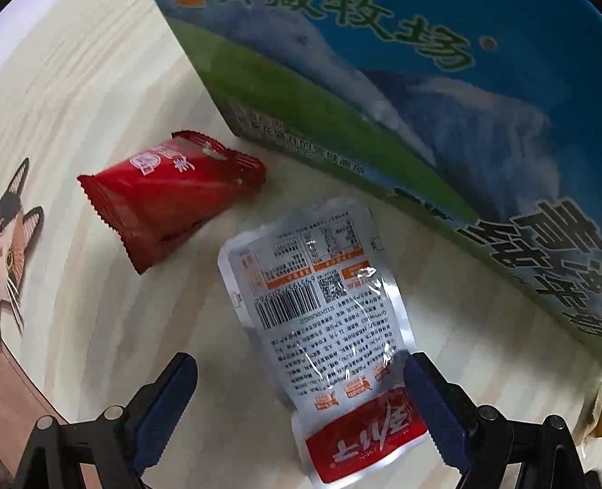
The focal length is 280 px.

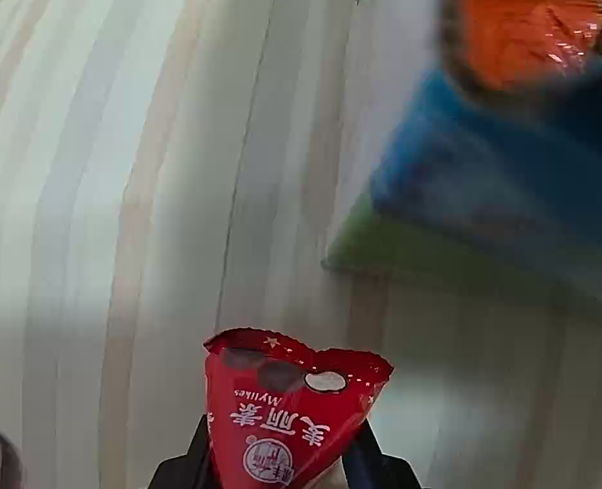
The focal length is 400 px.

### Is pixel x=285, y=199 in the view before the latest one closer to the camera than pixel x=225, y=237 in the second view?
yep

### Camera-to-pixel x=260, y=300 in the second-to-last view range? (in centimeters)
12.8 cm

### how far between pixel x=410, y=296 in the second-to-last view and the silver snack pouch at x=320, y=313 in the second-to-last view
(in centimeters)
4.8 cm

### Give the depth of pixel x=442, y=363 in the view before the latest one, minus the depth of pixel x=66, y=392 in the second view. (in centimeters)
-2.1 cm

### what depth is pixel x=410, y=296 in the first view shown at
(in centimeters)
13.4 cm

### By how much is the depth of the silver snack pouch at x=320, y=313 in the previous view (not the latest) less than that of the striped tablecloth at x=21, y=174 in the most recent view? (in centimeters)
3.0 cm

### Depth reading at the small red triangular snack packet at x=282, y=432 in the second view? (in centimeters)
8.7 cm

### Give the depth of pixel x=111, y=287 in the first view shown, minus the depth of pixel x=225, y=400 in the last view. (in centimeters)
5.1 cm

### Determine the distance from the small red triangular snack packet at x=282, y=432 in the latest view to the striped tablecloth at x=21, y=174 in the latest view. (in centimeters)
17.1 cm

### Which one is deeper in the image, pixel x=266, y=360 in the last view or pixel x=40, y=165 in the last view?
pixel x=40, y=165 in the last view

